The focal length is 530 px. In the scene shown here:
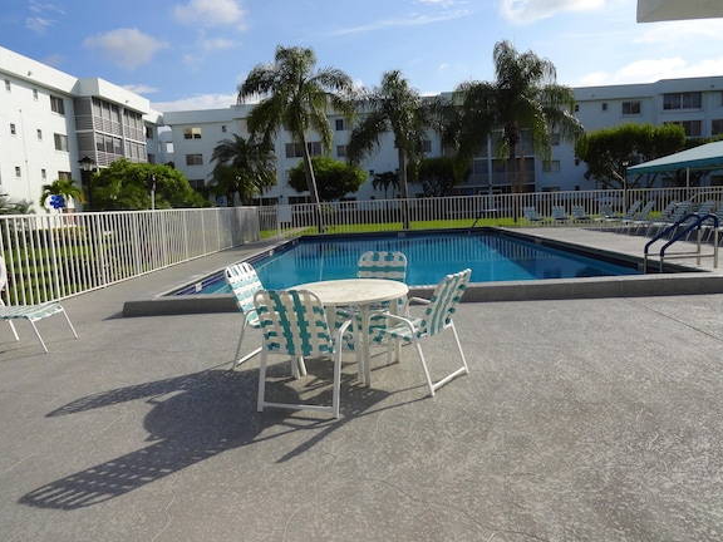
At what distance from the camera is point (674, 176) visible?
130ft

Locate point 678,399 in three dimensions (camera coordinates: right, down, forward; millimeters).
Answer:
(2190, 887, 3696)

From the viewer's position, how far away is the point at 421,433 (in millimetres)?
3332

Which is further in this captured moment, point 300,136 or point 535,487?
point 300,136

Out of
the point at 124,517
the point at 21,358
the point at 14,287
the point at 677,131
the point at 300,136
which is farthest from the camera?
the point at 677,131

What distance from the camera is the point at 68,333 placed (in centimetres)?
656

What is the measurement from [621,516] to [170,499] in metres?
2.14

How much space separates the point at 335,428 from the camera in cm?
346

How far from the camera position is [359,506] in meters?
2.55

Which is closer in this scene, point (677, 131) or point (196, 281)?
point (196, 281)

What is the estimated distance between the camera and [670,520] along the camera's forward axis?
7.73ft

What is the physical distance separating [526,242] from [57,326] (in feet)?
48.8

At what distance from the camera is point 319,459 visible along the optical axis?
3.04m

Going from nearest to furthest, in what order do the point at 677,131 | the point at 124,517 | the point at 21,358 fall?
the point at 124,517, the point at 21,358, the point at 677,131

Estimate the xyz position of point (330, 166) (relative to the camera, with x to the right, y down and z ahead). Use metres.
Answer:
(-2.29, -7.84, 39.13)

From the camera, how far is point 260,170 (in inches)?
1371

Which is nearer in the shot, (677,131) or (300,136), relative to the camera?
(300,136)

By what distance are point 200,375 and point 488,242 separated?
16.6 meters

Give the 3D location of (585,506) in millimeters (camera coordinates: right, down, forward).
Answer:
(1040, 1091, 2485)

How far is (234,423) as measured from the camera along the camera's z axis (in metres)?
3.59

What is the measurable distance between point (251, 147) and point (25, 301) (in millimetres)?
25176

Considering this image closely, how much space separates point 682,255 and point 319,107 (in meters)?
17.1

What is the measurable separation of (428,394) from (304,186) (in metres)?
38.8
